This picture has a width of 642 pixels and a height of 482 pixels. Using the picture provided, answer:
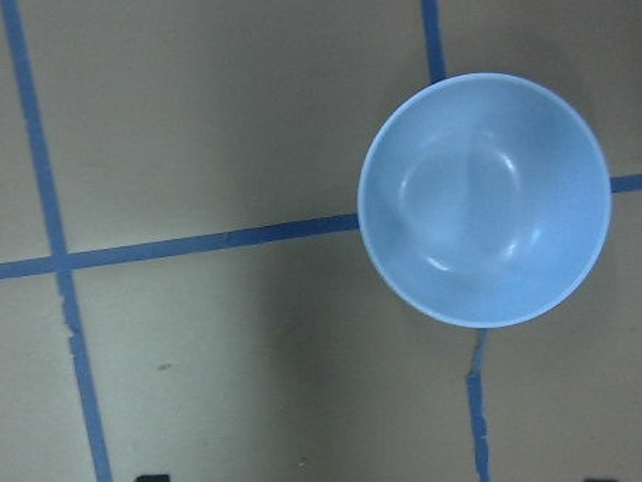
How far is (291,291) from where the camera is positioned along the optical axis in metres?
0.42

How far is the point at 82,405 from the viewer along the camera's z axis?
41.7 cm

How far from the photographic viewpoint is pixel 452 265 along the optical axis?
0.41 metres

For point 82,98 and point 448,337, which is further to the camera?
point 448,337

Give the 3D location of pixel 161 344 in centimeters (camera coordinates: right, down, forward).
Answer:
(-9.9, 6.5, 41.6)

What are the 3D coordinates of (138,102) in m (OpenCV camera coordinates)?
(-0.107, -0.081, 0.400)

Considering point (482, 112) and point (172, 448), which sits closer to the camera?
point (482, 112)

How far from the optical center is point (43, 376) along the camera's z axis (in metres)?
0.41

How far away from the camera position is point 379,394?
427 millimetres

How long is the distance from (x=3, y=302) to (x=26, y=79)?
135 millimetres

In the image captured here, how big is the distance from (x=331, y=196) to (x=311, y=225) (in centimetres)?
2.1

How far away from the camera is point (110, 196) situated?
406 millimetres

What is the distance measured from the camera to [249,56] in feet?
1.31

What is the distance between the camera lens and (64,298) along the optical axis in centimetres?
41.0

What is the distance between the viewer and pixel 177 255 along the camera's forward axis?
411 mm

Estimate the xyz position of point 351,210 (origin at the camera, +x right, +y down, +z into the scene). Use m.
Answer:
(0.019, -0.018, 0.415)

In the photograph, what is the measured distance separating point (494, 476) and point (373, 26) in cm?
29.4

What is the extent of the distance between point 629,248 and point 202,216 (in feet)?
0.87

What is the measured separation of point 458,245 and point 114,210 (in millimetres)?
209

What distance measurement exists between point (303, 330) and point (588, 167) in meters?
0.19
